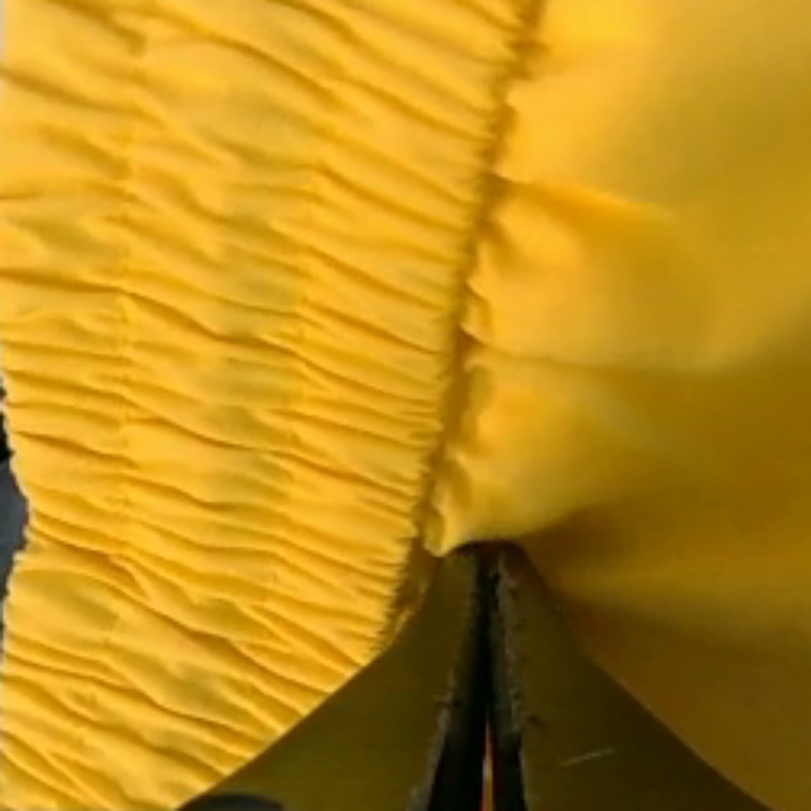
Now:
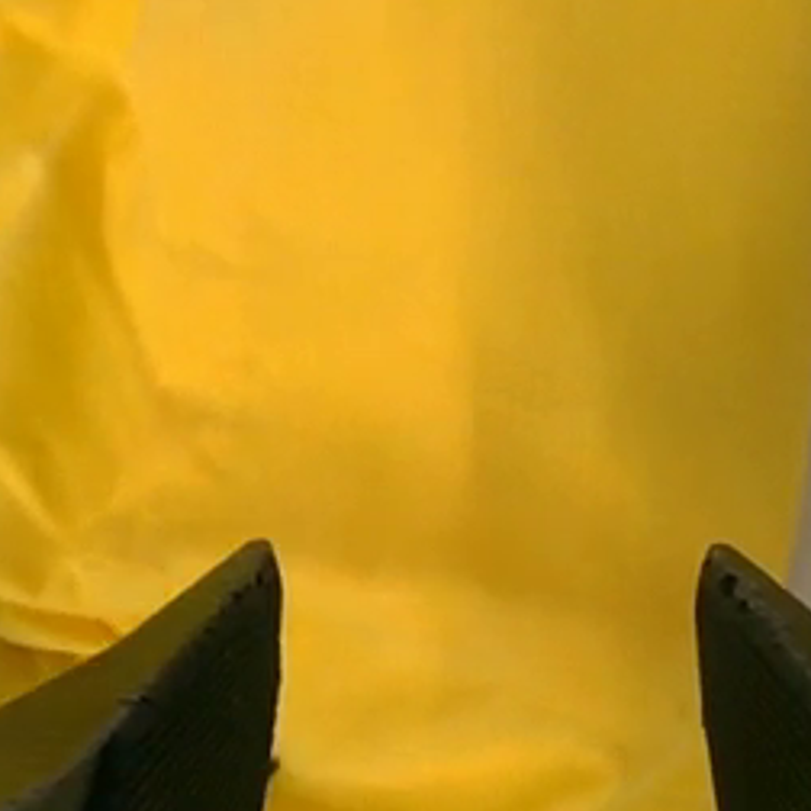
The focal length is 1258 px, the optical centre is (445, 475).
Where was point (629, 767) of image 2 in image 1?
out of view
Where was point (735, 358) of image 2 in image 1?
out of view
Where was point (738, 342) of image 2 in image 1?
out of view
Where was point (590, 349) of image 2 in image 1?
out of view
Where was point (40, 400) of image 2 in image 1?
out of view
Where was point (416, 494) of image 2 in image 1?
out of view
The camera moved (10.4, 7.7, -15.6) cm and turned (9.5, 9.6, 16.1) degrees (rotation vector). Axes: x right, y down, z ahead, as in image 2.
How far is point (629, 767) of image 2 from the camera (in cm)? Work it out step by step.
Same point in image 1: out of view, so can't triangulate
Depth by eye ≈ 23.5 cm
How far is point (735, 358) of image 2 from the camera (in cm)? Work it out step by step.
Same point in image 1: out of view, so can't triangulate
Depth by eye ≈ 21.6 cm
